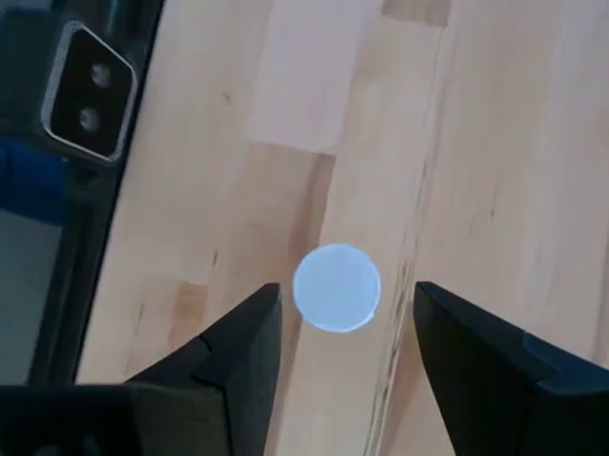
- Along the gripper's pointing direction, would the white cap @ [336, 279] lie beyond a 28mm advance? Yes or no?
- No.
